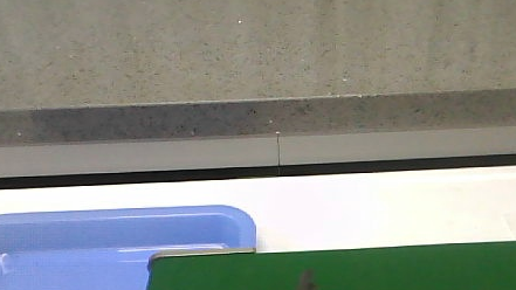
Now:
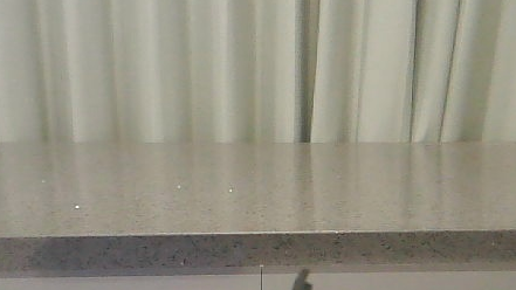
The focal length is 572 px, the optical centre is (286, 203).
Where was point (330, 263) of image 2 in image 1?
[352, 127]
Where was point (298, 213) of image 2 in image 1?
[318, 62]
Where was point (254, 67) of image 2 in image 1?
out of view
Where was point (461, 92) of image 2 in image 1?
out of view
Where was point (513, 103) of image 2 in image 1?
out of view
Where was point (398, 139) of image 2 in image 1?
out of view
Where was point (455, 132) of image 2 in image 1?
out of view
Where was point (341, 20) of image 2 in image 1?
out of view
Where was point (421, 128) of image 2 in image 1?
out of view
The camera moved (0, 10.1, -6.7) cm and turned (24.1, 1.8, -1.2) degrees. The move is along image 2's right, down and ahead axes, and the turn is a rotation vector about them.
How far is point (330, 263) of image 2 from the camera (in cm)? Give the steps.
Same point in image 1: (352, 127)
Lens distortion: small
Without the rotation = (352, 127) rotated by (-24.1, -1.8, 1.2) degrees = (335, 374)
Shift in y = 374 − 263 = 111 px
Pixels from centre = 374 − 203 = 171 px
Depth = (focal length × move down − pixels from centre × move ahead) ÷ shift = (572 × 10.1 − 171 × (-6.7)) ÷ 111 = (5777.2 − (-1145.7)) ÷ 111 = 6922.9 ÷ 111 = 62.4 cm
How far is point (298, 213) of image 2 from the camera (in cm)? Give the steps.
Same point in image 1: (318, 62)
Lens distortion: small
Without the rotation = (318, 62) rotated by (-24.1, -1.8, 1.2) degrees = (300, 307)
Shift in y = 307 − 213 = 94 px
Pixels from centre = 307 − 203 = 104 px
Depth = (focal length × move down − pixels from centre × move ahead) ÷ shift = (572 × 10.1 − 104 × (-6.7)) ÷ 94 = (5777.2 − (-696.8)) ÷ 94 = 6474 ÷ 94 = 68.9 cm
